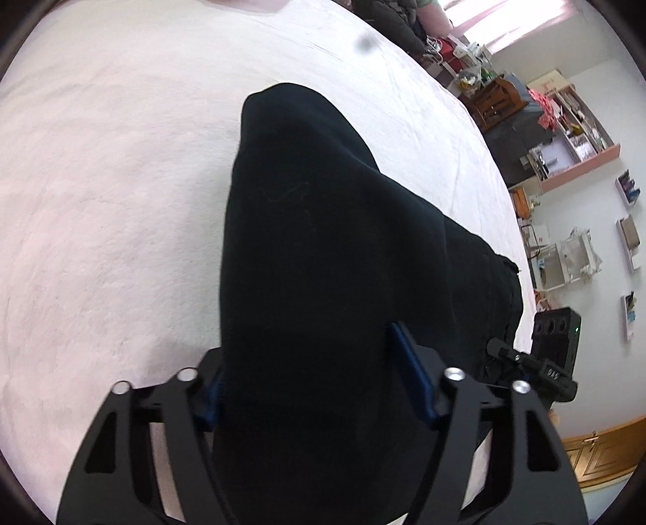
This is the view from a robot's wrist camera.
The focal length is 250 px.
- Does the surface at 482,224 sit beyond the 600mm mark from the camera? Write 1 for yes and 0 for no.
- 0
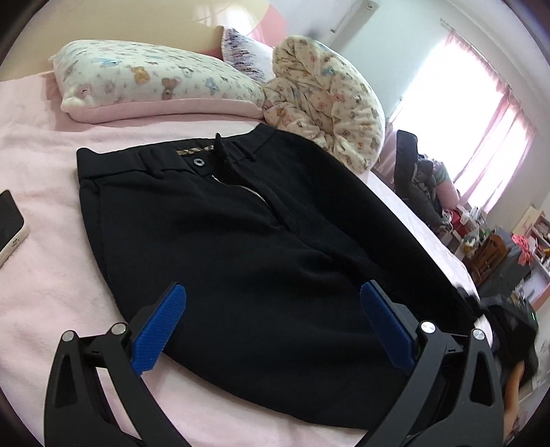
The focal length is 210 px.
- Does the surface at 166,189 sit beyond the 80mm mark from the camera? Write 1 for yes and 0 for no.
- 1
